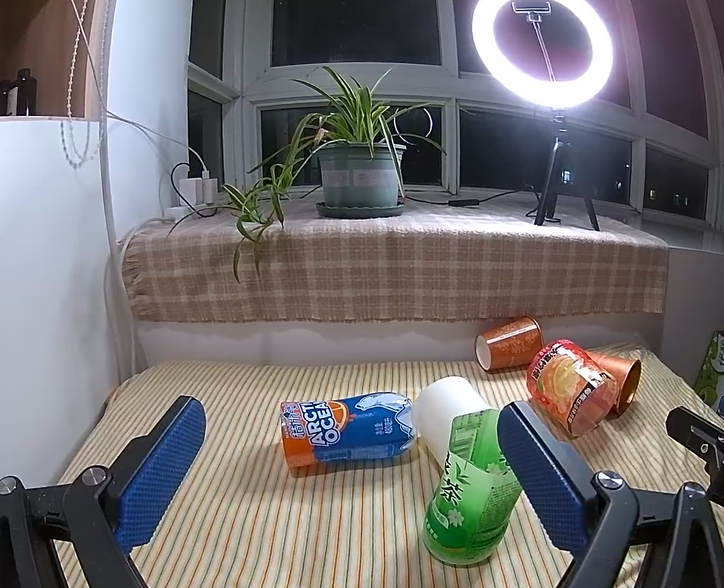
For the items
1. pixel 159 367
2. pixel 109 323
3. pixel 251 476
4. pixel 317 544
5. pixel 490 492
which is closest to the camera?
pixel 490 492

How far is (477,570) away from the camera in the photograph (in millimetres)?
203

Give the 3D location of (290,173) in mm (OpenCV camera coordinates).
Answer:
(-90, -154, 431)

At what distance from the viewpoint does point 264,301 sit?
19.29 inches

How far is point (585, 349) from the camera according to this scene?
528 millimetres

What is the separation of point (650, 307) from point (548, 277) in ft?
0.816

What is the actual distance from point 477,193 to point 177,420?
123.8 cm

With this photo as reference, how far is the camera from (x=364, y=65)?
3.329 feet

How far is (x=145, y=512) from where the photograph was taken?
62 mm

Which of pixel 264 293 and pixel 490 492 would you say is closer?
pixel 490 492

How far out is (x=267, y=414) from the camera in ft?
1.303

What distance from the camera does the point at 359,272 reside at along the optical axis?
479 mm

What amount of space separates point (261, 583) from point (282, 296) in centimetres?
36.5

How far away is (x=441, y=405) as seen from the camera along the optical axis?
0.316 metres

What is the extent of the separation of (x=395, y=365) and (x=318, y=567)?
32.3 centimetres

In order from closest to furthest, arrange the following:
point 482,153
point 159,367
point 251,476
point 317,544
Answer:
point 317,544 → point 251,476 → point 159,367 → point 482,153

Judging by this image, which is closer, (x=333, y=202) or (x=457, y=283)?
(x=457, y=283)

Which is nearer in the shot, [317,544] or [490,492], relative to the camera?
[490,492]

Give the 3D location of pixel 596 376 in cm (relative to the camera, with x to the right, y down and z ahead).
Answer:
(25.3, 8.6, 31.8)

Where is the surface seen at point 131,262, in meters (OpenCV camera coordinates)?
(-0.347, -0.049, 0.459)

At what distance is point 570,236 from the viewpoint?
0.467 metres

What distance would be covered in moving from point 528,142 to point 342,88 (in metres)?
0.936

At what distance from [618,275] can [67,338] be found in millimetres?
830
